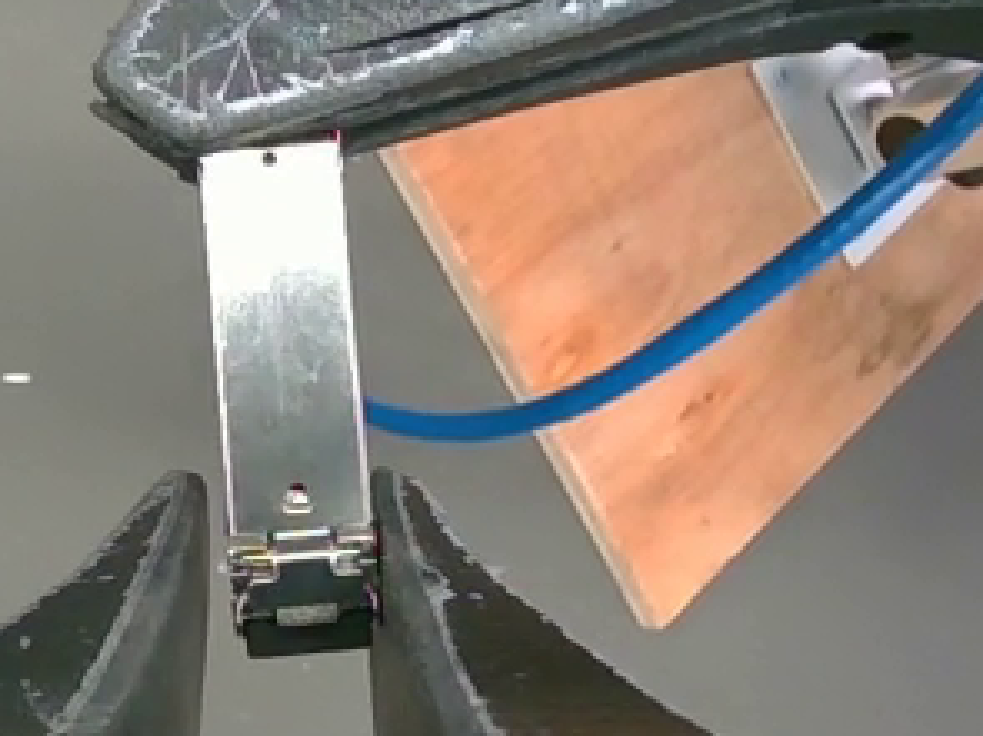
Of the two sideways gaps around the metal bracket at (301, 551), is the gap to the left border the larger one?

No.

Rotating the image by a full turn, which half holds the metal bracket, right or left?

Left.

